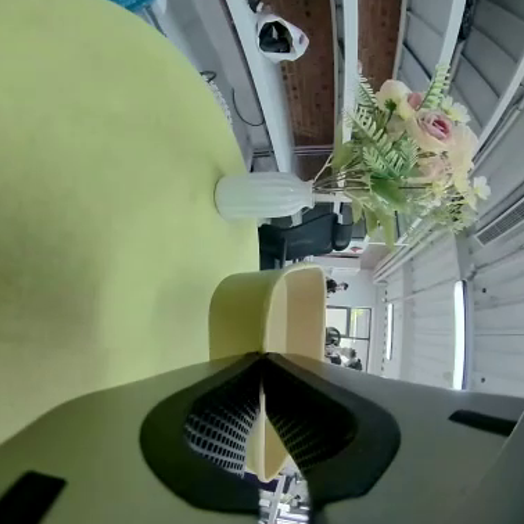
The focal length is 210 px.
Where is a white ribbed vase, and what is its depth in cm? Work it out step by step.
Location: (252, 193)
Opposite edges: (215, 196), (312, 193)
Span in the image = sqrt((312 - 215)**2 + (196 - 193)**2) = 97 px
Physical span ~ 13.1 cm
Distance = focal length * physical span / span in the image = 210 * 13.1 / 97 = 28.4 cm
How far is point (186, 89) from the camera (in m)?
0.20
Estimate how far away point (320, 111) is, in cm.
167.4
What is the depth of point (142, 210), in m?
0.17
